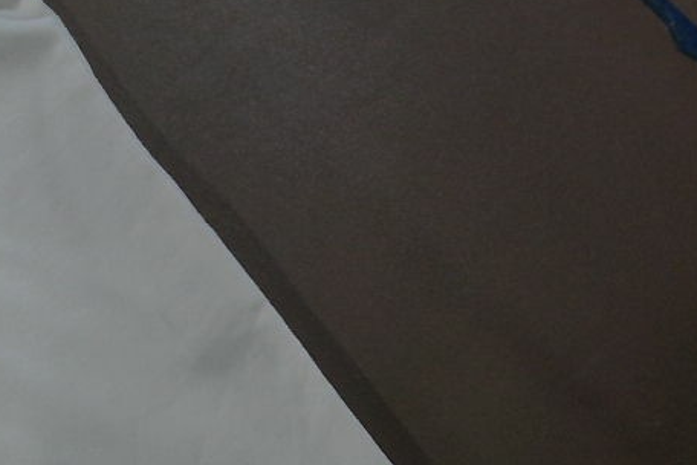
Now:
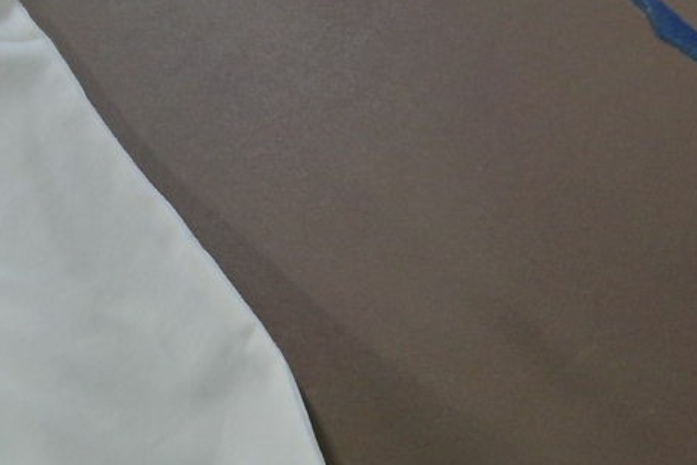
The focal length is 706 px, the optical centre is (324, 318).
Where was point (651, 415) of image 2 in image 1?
[658, 428]
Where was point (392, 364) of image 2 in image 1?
[396, 364]
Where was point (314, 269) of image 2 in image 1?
[322, 266]
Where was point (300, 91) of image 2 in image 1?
[317, 87]
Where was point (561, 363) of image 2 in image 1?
[568, 371]
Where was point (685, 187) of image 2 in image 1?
out of view
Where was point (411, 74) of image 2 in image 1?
[430, 76]
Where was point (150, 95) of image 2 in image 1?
[167, 85]
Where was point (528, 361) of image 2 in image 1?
[534, 368]
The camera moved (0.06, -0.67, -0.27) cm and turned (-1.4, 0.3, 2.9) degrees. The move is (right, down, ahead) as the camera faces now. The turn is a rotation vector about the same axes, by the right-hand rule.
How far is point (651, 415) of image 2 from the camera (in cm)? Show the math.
In image 1: (658, 428)
Lens distortion: small
Without the rotation = (658, 428) rotated by (1.4, -0.3, -2.9) degrees = (657, 393)
Shift in y = 393 - 415 = -22 px
Pixels from centre = 393 - 318 = 75 px
Depth = (focal length * move down - pixels from centre * move ahead) / shift = (706 * (-0.67) - 75 * (-0.27)) / (-22) = (-473.02 - (-20.25)) / (-22) = -452.77 / (-22) = 20.6 cm
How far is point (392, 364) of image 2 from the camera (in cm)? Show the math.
In image 1: (396, 364)
Lens distortion: small
Without the rotation = (396, 364) rotated by (1.4, -0.3, -2.9) degrees = (394, 343)
Shift in y = 343 - 364 = -21 px
Pixels from centre = 343 - 318 = 25 px
Depth = (focal length * move down - pixels from centre * move ahead) / shift = (706 * (-0.67) - 25 * (-0.27)) / (-21) = (-473.02 - (-6.75)) / (-21) = -466.27 / (-21) = 22.2 cm
